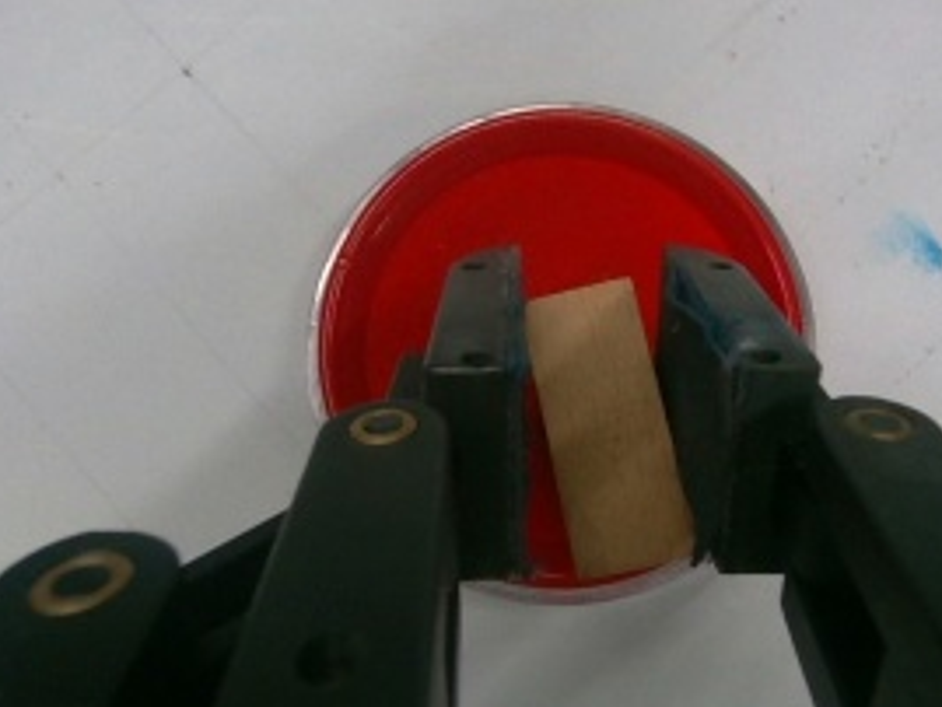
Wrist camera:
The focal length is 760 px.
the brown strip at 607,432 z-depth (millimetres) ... 102
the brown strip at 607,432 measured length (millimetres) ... 38
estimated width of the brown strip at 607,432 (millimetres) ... 16
